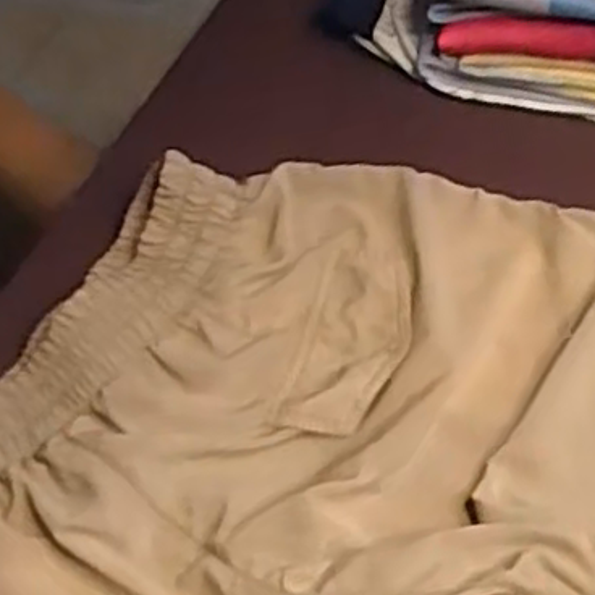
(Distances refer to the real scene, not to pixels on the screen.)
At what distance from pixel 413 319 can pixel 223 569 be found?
0.541ft

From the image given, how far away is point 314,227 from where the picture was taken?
637 mm

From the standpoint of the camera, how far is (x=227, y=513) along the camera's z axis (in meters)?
0.551

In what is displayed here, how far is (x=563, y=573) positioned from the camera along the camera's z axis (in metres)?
0.491

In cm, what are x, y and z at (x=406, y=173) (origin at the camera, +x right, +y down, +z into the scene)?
(6.8, -7.7, 64.7)

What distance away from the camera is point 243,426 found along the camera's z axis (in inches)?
22.60

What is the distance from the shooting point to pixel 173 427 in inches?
22.34

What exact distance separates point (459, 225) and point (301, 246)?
0.096 m

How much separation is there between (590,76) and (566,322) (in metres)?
0.182

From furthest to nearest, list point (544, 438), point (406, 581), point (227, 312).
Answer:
1. point (227, 312)
2. point (544, 438)
3. point (406, 581)

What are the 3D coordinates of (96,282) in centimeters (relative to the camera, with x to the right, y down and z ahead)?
(-11.4, -1.0, 62.1)

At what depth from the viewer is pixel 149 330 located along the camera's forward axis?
60.4cm

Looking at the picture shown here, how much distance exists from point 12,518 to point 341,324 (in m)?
0.195

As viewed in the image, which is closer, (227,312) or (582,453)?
(582,453)

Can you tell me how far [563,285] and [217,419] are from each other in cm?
20.5

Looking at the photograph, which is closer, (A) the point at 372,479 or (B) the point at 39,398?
(A) the point at 372,479

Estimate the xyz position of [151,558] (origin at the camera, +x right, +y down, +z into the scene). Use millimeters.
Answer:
(-69, 124, 538)

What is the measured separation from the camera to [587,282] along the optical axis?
589mm

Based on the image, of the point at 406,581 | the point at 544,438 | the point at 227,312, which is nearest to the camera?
the point at 406,581

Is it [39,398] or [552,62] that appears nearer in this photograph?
[39,398]

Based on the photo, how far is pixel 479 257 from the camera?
0.605m

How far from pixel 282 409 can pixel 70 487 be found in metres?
0.112

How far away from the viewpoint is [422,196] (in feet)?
2.097
